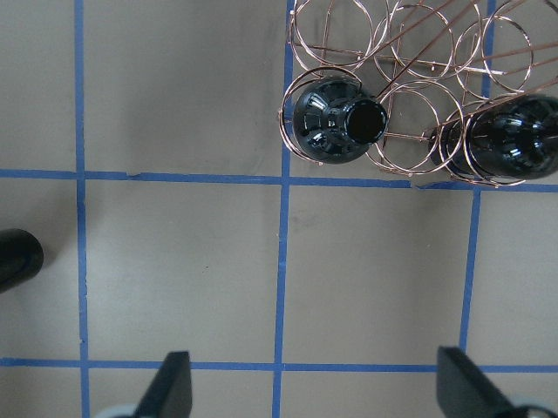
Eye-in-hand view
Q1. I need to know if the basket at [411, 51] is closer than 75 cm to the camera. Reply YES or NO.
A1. YES

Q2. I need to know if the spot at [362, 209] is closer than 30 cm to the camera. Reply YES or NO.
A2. NO

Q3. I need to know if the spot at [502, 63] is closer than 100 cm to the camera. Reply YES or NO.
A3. YES

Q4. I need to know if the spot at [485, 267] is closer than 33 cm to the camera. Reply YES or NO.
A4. NO

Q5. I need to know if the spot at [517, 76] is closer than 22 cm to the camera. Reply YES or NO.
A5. NO

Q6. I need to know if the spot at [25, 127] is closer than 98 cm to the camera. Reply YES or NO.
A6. YES

